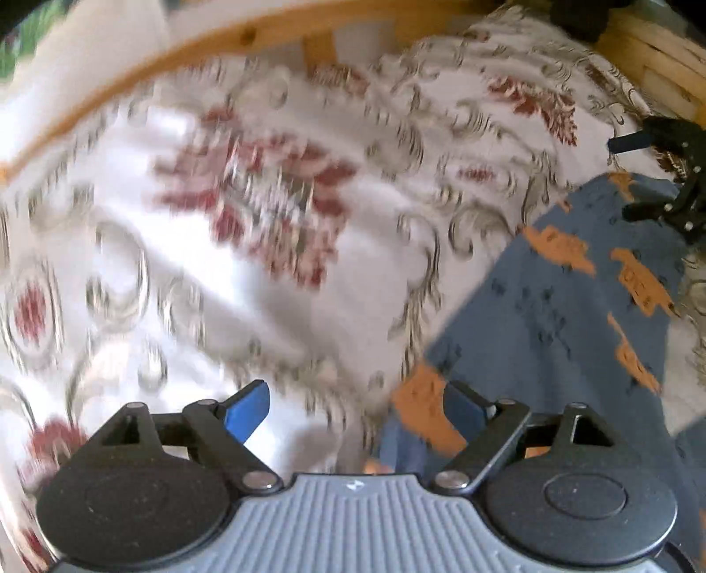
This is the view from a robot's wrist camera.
Q1. What's the distance from my viewpoint to the floral bedspread @ column 265, row 212 (cm)?
A1. 22.6 centimetres.

Q2. At what distance from the camera does the rail @ column 176, row 57 appear (cm)?
A2. 28.3 centimetres.

Q3. Depth of the spot at column 383, row 231 from the viewer (cm)?
A3. 24.6 centimetres.

Q4. From the camera, how far is the spot at column 490, row 321 (cm)?
A4. 23.2 centimetres.

Q5. Depth reading at the spot at column 607, row 236 (cm)?
A5. 25.9 centimetres.

Q6. Based on this photo, what's the distance between the floral bedspread @ column 265, row 212 and the rail @ column 176, row 57 (cm)?
A6. 30.9 centimetres.

Q7. How far into the scene is the spot at column 407, row 281, counting from the camera (cm)?
A7. 24.4 centimetres.

Q8. So is the spot at column 255, row 120 further from the camera than 14 centimetres, would you say? Answer yes or no.
A8. Yes.

